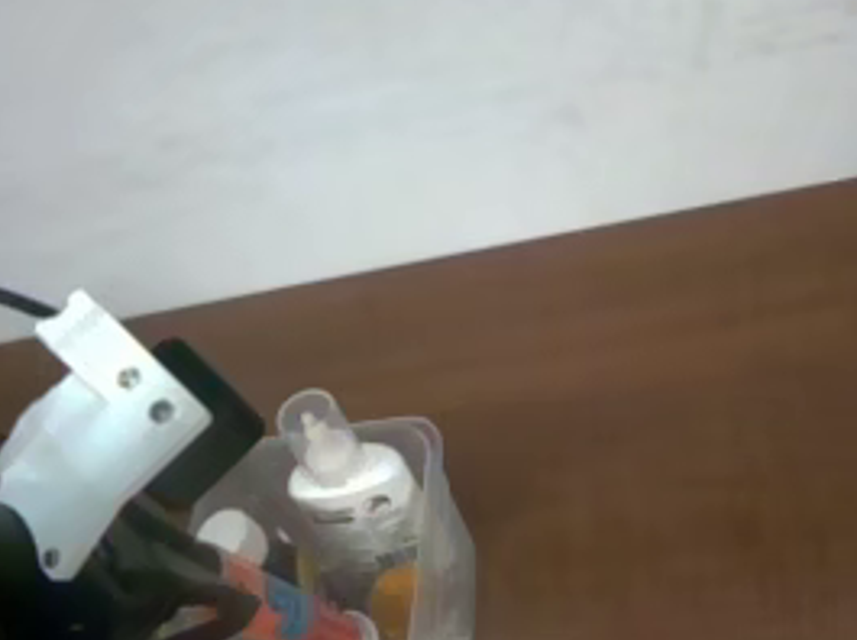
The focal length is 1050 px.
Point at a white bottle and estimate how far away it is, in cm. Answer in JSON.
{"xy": [350, 480], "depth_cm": 52.6}
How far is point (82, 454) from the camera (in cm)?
32.2
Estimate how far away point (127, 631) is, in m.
0.318
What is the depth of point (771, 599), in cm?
53.0
